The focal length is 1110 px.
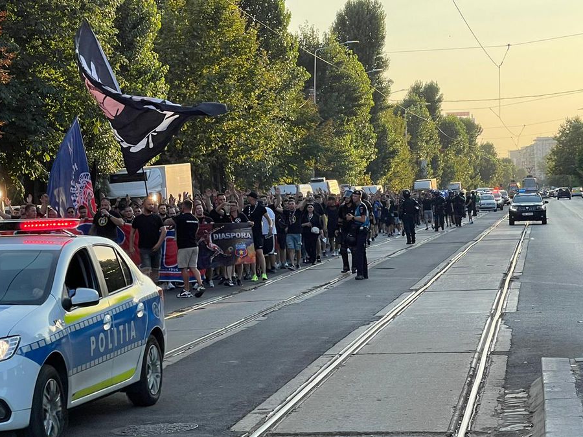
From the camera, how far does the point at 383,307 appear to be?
16.2 meters

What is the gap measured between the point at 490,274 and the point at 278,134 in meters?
32.3

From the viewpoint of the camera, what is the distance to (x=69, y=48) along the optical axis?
115 ft

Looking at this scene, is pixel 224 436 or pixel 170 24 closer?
pixel 224 436

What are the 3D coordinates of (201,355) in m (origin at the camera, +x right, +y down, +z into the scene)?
(-0.95, 1.44, 11.65)

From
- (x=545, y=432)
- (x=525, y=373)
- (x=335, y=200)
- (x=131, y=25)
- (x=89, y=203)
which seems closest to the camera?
(x=545, y=432)

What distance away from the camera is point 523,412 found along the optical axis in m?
8.18

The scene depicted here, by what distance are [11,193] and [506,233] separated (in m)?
18.8

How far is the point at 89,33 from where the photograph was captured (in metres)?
17.6

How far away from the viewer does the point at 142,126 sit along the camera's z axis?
1597 centimetres

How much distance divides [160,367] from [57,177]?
26.5ft

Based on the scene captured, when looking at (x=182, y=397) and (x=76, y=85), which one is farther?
(x=76, y=85)

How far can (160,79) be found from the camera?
41834 mm

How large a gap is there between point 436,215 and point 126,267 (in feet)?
136

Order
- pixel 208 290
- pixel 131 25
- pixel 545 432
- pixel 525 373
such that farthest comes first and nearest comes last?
pixel 131 25
pixel 208 290
pixel 525 373
pixel 545 432

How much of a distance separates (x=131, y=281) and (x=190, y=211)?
10.5m

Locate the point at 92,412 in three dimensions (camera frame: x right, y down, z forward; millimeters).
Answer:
(-1539, 1502, 8518)

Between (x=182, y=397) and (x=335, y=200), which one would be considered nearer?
(x=182, y=397)

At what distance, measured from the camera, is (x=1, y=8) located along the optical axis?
32744 millimetres

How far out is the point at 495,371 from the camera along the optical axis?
10.0 metres

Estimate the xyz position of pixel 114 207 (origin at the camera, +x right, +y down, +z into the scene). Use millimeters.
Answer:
(-3461, -215, 21558)

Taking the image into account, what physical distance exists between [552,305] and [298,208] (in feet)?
40.1

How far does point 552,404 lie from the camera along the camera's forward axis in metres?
7.66
